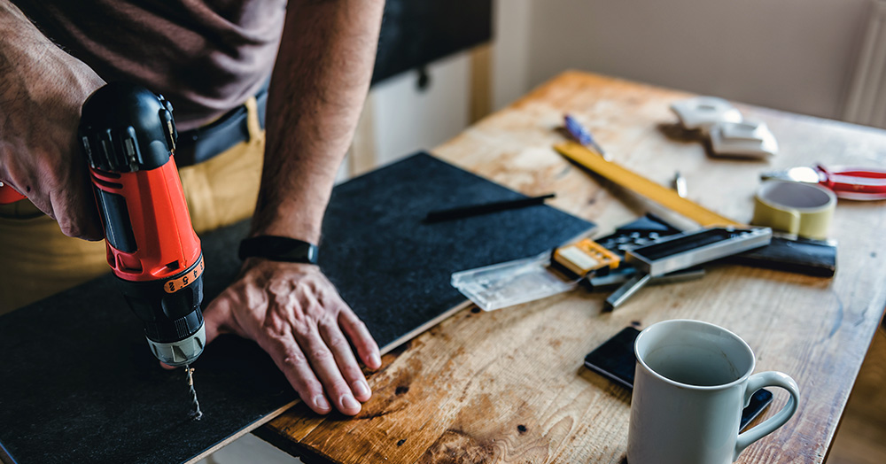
Operator: At what distance from the camera does the roll of masking tape appear in cm? A rough figure will do. Spell it out.
Robot: Ninety-three centimetres.
Operator: Depth to the yellow wooden ruler at column 642, row 186, please. [cm] A rough figure will do. Spell it out.
Robot: One hundred one centimetres.
Operator: Please estimate how far the black plastic housing at column 129, row 135 lies from the clear plastic packaging at column 510, row 282. [cm] A rough figure will do. Spell it out.
Robot: Forty centimetres.
Operator: ok so the black plastic housing at column 129, row 135 and the clear plastic packaging, which one is further away from the camera in this shot
Robot: The clear plastic packaging.
